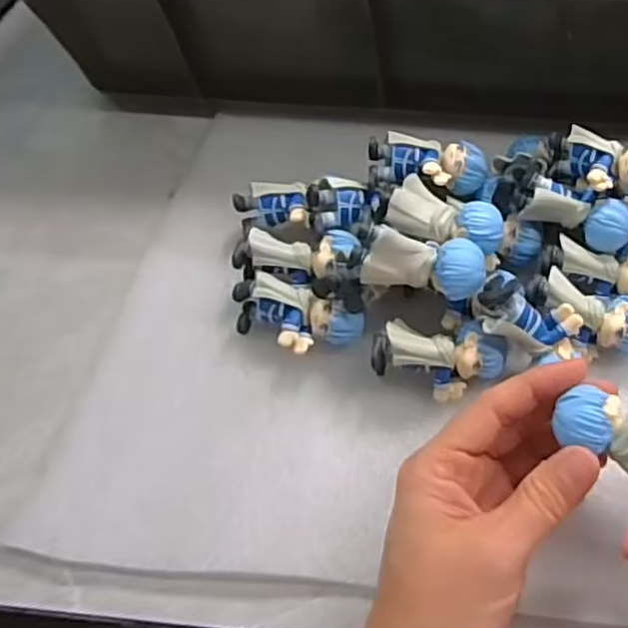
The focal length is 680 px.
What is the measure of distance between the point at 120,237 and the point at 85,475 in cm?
13.5

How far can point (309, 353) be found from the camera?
36.3 cm

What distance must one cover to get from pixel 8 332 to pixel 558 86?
345mm

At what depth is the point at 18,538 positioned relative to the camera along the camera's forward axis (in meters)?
0.359

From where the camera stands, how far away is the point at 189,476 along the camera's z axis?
352 mm

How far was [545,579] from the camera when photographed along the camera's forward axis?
289 millimetres

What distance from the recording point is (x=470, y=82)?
43.3 centimetres

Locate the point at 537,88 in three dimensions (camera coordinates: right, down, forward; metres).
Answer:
(0.148, -0.150, 0.420)

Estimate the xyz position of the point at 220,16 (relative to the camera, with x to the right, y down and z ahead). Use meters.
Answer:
(-0.057, -0.192, 0.444)

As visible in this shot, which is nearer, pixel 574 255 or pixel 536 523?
pixel 536 523

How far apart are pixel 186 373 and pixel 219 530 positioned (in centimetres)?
8.1

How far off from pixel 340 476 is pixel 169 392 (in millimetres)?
100

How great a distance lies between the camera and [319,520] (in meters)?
0.322

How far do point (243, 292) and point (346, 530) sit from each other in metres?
0.124

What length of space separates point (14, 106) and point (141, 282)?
0.190 metres

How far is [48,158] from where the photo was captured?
0.476 metres

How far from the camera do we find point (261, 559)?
319 mm

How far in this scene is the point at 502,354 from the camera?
317 millimetres

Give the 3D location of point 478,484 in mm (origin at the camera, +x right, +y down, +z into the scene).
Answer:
(67, 66, 275)
